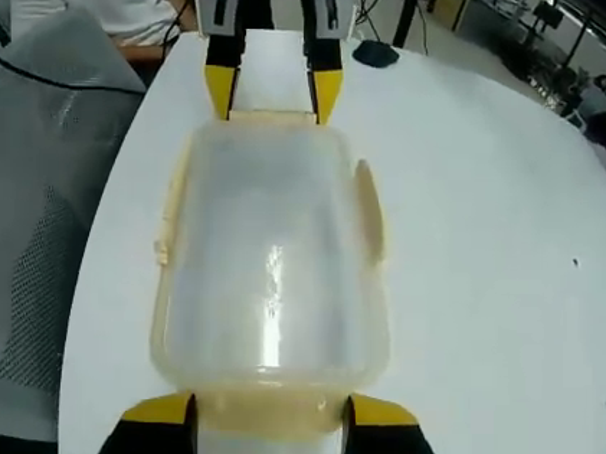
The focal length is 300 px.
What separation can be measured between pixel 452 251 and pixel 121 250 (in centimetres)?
29.7

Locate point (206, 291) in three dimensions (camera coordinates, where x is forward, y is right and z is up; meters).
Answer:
(0.179, -0.060, -0.040)

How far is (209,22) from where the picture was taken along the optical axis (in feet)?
0.54

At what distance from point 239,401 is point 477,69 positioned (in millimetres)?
3606

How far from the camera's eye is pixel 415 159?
331 mm

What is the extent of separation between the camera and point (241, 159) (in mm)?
228

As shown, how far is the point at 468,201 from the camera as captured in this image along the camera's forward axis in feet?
1.02

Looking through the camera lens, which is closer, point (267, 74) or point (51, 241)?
point (51, 241)

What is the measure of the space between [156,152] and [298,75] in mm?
233

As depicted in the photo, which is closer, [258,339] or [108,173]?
[258,339]

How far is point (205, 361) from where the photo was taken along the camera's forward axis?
0.16 m

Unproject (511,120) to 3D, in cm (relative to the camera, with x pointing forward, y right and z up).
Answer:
(48.0, 42.6, 21.9)

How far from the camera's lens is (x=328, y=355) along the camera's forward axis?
0.552ft

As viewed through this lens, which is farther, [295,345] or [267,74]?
[267,74]

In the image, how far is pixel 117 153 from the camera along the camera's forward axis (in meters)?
0.30

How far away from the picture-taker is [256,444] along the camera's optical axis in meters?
0.16

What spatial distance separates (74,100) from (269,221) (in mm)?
276

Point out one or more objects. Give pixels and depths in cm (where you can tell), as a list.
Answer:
- side latch (370, 209)
- yellow end latch (267, 411): 10.5 cm
